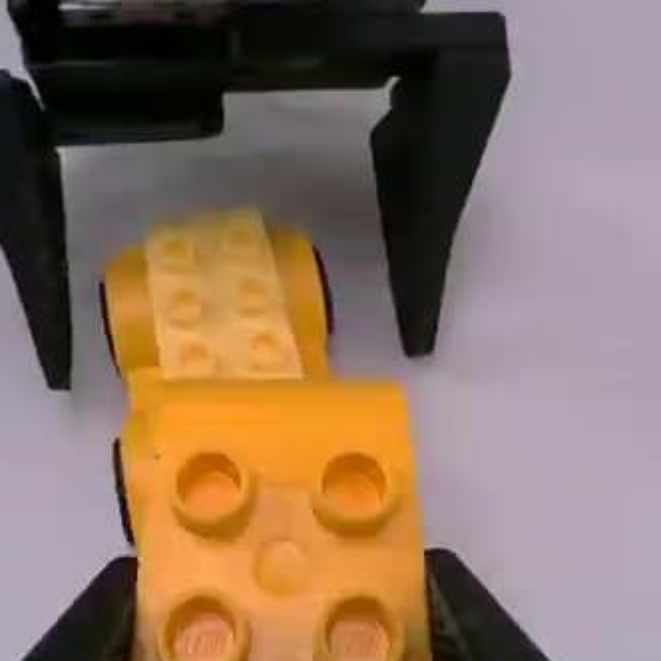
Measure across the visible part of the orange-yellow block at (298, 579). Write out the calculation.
True size ≈ 3.0 cm
Endpoints: (140, 579), (423, 579)
Apparent size = 423 − 140 = 283 px
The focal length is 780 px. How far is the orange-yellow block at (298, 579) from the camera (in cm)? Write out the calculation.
Depth = focal length × true size ÷ apparent size = 780 × 3.0 ÷ 283 = 8.3 cm
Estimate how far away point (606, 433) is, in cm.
21.2
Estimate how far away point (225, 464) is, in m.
0.09
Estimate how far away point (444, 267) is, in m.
0.20
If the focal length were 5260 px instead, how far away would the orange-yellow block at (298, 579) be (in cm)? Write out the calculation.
Depth = focal length × true size ÷ apparent size = 5260 × 3.0 ÷ 283 = 55.8 cm
